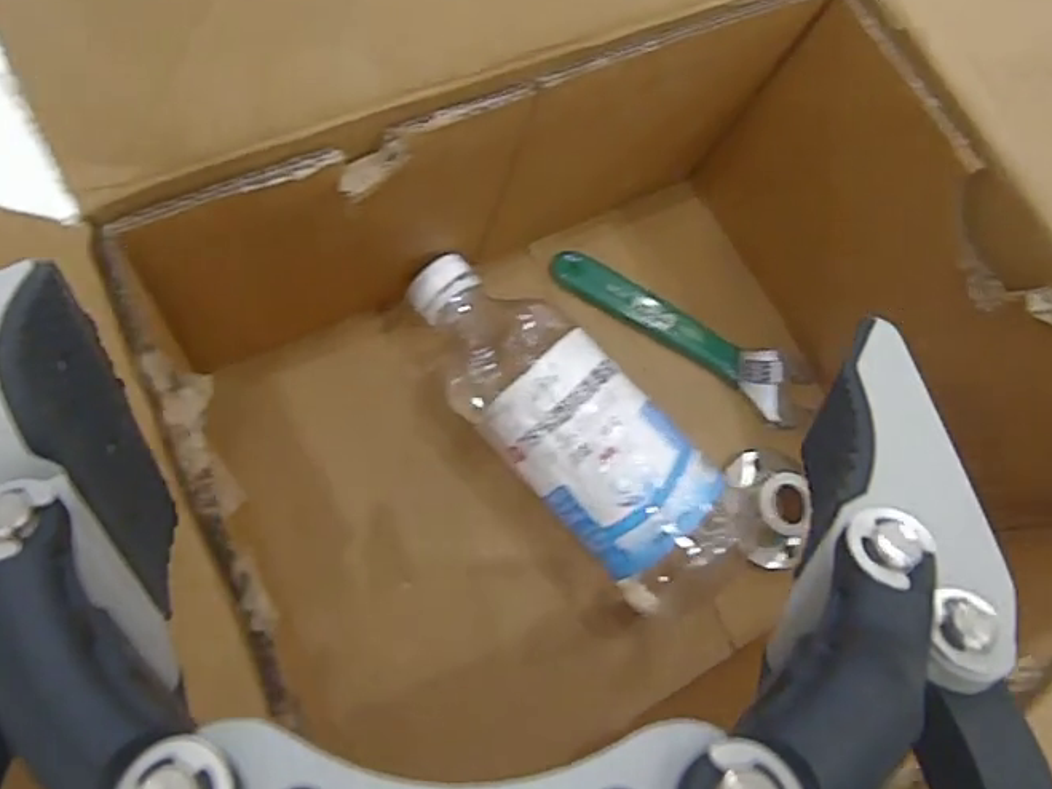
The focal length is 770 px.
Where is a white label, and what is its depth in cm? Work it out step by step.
Location: (577, 425)
Endpoints: (525, 374), (679, 538)
Size in pixels = √((679 − 525)² + (538 − 374)²) = 225 px
True size ≈ 8.8 cm
Distance = focal length × true size / size in pixels = 770 × 8.8 / 225 = 30.1 cm
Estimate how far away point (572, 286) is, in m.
0.402
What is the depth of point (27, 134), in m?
0.387
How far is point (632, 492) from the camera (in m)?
0.297
